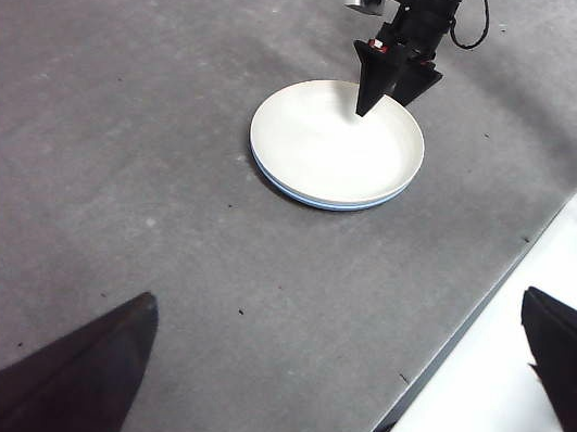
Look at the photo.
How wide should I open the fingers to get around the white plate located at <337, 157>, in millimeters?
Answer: 204 mm
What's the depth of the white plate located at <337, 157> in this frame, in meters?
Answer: 0.582 m
